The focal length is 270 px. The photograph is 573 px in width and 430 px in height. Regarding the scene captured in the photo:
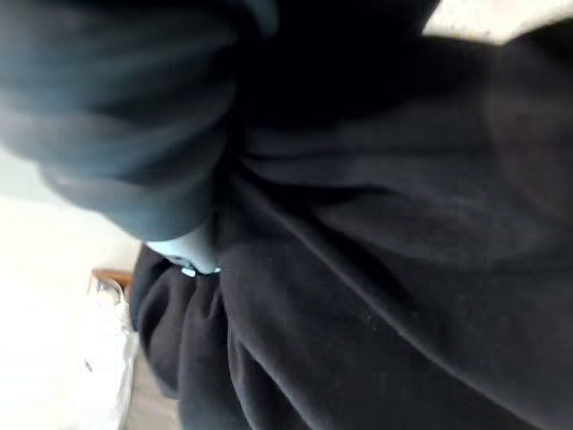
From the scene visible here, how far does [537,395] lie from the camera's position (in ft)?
0.223

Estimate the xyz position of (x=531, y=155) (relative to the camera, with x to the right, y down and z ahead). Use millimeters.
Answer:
(74, -21, 79)

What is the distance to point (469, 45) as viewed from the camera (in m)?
0.073

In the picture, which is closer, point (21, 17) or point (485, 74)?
point (21, 17)

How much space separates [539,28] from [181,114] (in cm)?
11.5

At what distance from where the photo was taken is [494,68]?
0.255 feet

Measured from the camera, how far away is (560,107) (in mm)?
80

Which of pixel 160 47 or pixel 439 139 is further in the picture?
pixel 439 139

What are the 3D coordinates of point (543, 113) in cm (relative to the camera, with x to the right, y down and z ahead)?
(8.1, -3.5, 8.2)

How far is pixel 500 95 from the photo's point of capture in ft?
0.264

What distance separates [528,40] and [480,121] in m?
0.047

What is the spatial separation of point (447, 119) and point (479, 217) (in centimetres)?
2.5

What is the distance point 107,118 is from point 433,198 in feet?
0.230

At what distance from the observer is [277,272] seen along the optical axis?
72mm

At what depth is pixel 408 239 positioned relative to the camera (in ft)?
0.212

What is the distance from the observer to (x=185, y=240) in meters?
0.077

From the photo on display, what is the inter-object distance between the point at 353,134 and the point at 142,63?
0.164 ft

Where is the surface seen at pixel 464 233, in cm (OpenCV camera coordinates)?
(4.3, 0.2, 6.3)

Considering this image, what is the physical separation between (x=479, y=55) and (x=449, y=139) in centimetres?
3.0

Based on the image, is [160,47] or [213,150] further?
[213,150]

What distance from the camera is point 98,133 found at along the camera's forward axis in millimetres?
46
